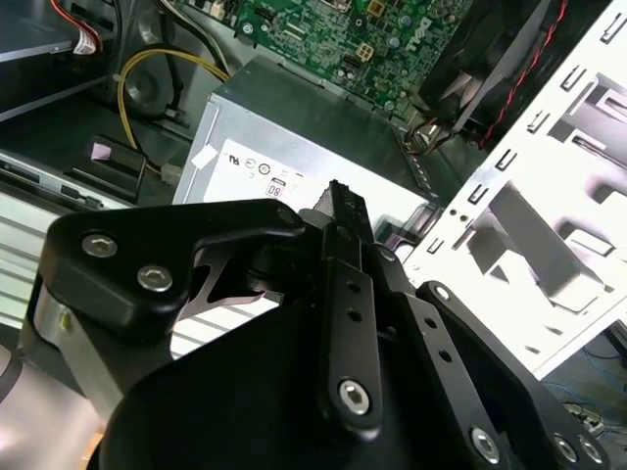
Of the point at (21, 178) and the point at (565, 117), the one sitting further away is the point at (565, 117).
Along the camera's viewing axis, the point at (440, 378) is 7.6cm out.
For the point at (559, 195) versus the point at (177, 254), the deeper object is the point at (559, 195).
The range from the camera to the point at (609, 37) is 16.2cm.
